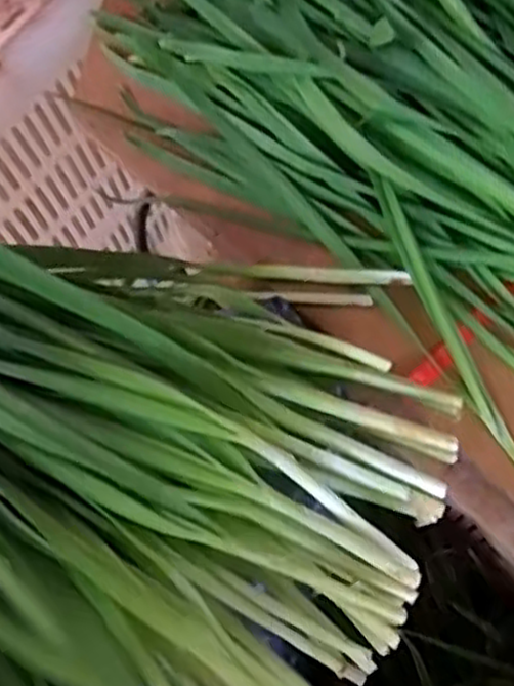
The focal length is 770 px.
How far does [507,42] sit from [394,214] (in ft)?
0.36

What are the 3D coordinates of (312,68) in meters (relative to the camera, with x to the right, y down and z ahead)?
(0.032, -0.147, 0.449)

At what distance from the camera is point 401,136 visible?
17.01 inches

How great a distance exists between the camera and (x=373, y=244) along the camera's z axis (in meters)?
0.44

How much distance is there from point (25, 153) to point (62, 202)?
2.14 inches

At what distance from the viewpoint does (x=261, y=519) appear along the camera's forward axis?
30.8 centimetres

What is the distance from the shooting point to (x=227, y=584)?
0.32 metres

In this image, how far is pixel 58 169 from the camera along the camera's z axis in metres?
0.60

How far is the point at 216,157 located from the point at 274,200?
0.146 feet

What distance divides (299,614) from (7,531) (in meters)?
0.12

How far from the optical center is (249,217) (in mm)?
462

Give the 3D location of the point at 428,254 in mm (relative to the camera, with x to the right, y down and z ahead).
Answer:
(94, -46, 423)

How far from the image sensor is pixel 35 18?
551 millimetres

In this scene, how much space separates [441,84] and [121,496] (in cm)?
27.3

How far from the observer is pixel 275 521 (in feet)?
1.01

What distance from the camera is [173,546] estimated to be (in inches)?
12.48

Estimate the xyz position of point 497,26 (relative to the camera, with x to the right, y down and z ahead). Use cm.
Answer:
(13.4, -17.2, 44.8)
